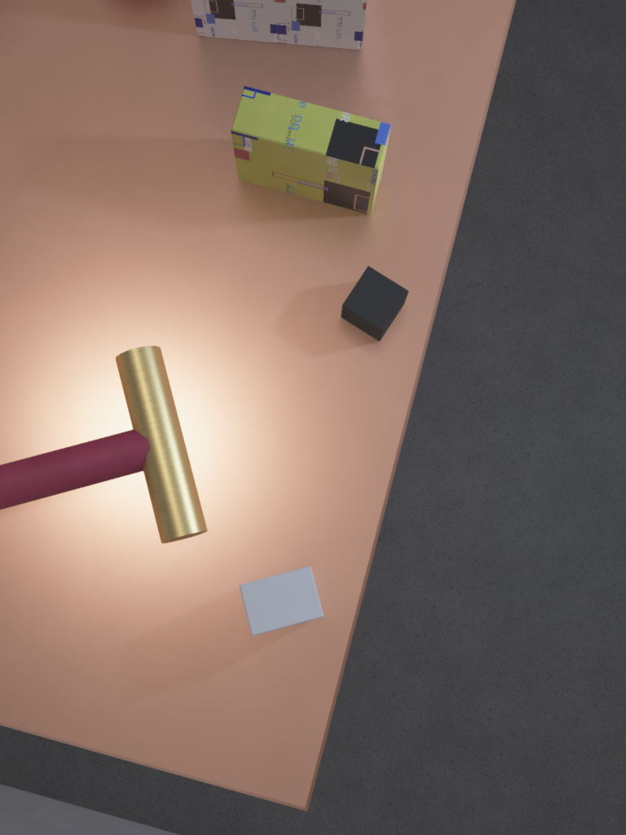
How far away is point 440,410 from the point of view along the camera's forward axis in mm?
1510

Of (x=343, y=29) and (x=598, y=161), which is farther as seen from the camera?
(x=598, y=161)

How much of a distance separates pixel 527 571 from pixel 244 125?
41.20 inches

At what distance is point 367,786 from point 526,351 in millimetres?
663

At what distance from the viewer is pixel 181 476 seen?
0.574 metres

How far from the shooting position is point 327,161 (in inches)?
22.30

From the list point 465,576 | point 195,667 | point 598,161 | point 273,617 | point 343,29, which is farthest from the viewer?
point 598,161

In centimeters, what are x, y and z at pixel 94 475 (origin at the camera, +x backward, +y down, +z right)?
(-57.7, 3.3, -12.2)

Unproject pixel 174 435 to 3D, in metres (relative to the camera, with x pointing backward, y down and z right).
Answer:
(-0.580, 0.010, -0.078)

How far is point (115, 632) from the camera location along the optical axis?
58.4 centimetres

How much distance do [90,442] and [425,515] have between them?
3.137 ft

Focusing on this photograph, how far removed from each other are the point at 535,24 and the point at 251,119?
120.7 cm

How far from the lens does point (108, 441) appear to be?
1.898ft

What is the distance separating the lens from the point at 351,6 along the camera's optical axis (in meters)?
0.596

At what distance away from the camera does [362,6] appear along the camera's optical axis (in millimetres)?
595

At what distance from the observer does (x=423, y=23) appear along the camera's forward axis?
0.647 m

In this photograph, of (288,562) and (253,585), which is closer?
(253,585)

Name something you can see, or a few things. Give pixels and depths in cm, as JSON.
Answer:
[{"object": "cube", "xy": [373, 303], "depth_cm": 58.8}, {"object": "block", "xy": [281, 601], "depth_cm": 54.7}]
